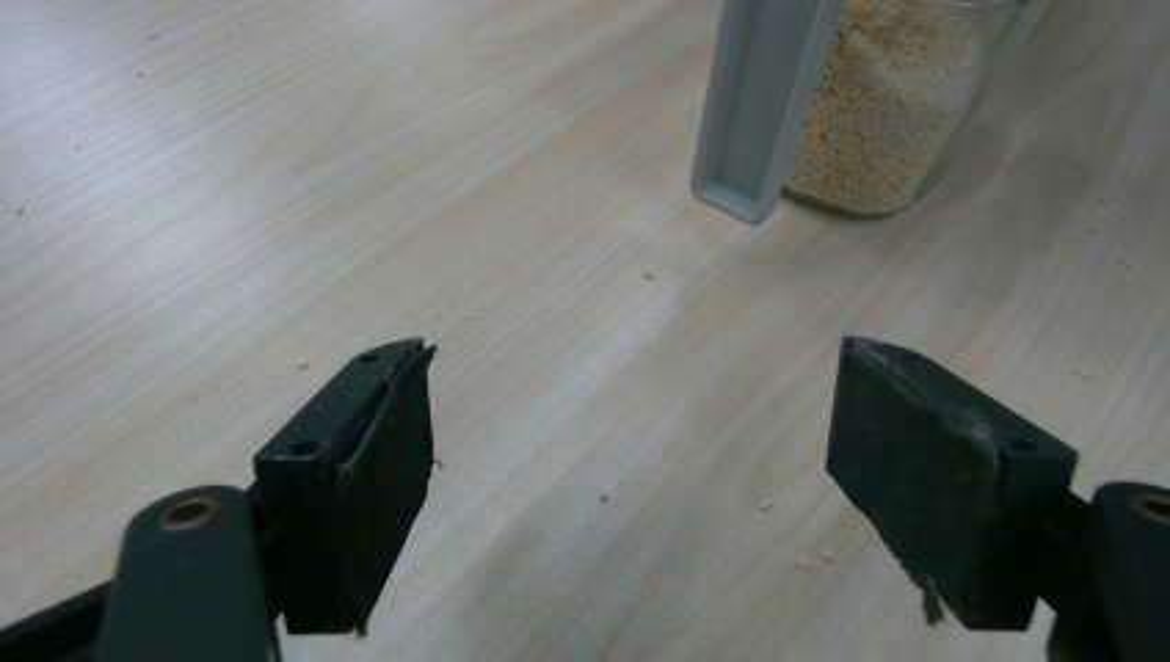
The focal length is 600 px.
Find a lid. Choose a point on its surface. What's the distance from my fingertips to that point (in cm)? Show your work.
Where the fingertips would meet: at (639, 365), depth: about 11.2 cm
Lid: at (774, 31), depth: about 11.9 cm
Ahead = object depth - fingertip depth = 11.9 - 11.2 = 0.7 cm
Right of the fingertips: about 2.8 cm
Down from the fingertips: about -6.6 cm
Distance = sqrt(ahead^2 + right^2 + down^2) = sqrt(0.7^2 + 2.8^2 + (-6.6)^2) = 7.2 cm
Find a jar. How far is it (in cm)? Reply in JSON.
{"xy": [911, 45], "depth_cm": 13.6}
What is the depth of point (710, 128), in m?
0.140
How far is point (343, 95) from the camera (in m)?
0.225
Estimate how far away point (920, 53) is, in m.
0.137
